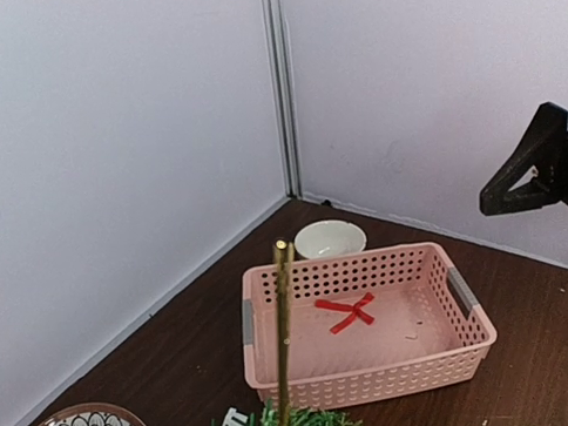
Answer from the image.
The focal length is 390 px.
pixel (398, 144) depth ... 759 mm
depth to pixel (218, 60) ... 680 mm
pixel (387, 335) distance from viewpoint ... 529 mm
range to pixel (376, 0) ... 641 mm
